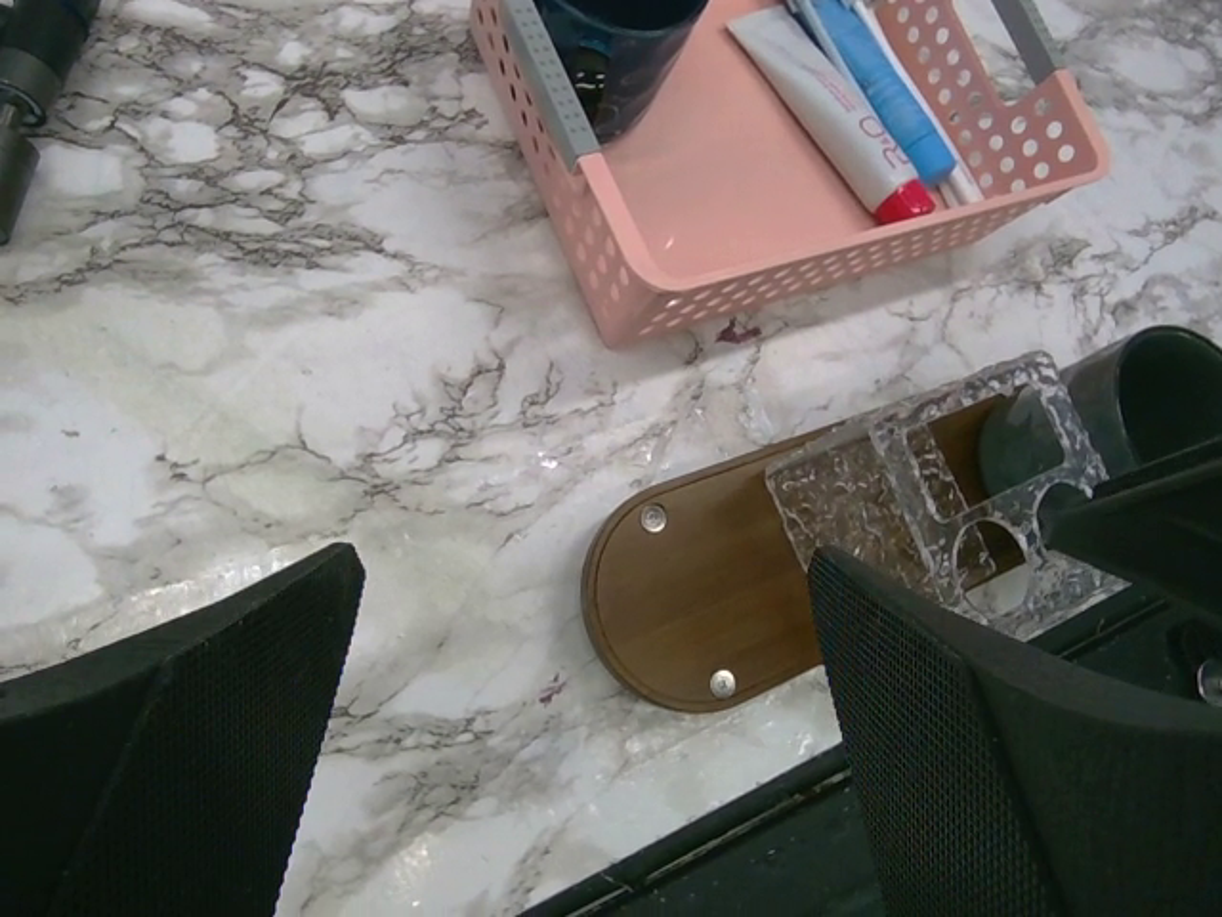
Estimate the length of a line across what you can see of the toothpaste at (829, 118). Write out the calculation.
Real span ~ 3.6 cm
Endpoints: (808, 135), (861, 94)
Span in pixels = sqrt((861 - 808)**2 + (135 - 94)**2) = 67 px
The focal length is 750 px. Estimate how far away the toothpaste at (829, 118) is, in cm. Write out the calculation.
Depth = focal length * real span / span in pixels = 750 * 3.6 / 67 = 40.3 cm
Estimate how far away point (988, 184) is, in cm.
44.9
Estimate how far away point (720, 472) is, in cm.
34.2
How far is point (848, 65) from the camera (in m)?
0.442
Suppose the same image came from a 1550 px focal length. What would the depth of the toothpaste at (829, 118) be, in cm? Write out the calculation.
Depth = focal length * real span / span in pixels = 1550 * 3.6 / 67 = 83.3 cm
